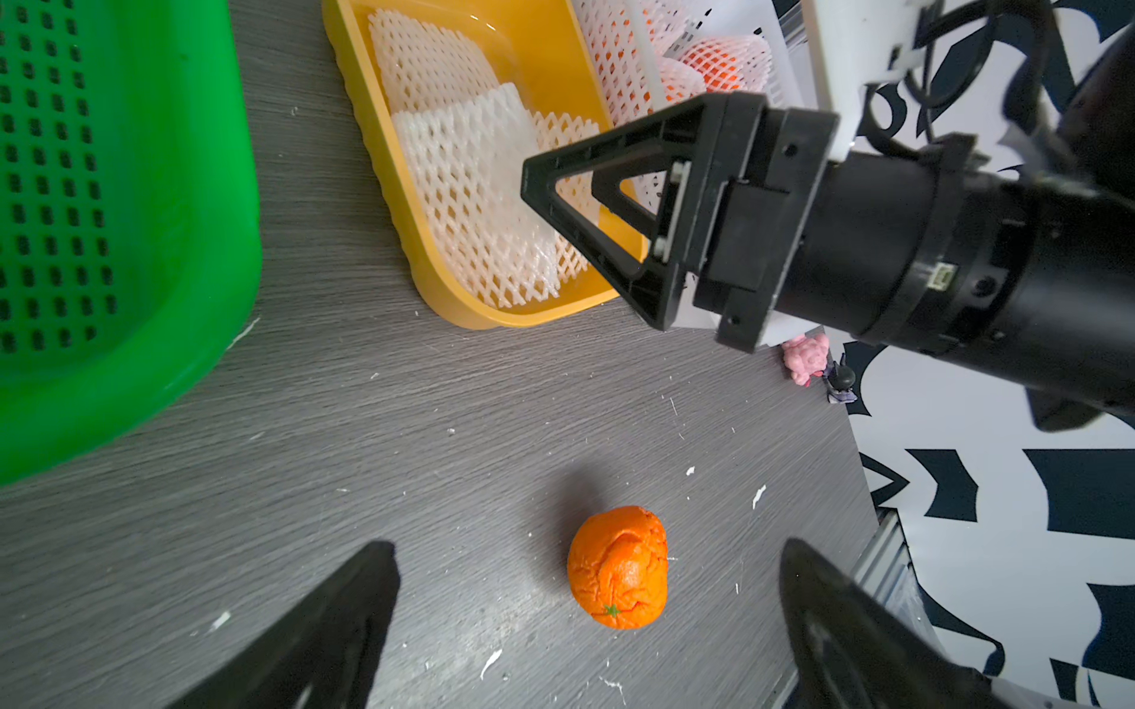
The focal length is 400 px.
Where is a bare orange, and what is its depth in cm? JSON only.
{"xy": [618, 568], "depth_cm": 22.9}
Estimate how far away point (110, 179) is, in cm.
17.2
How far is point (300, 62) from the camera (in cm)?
23.0
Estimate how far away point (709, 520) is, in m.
0.37
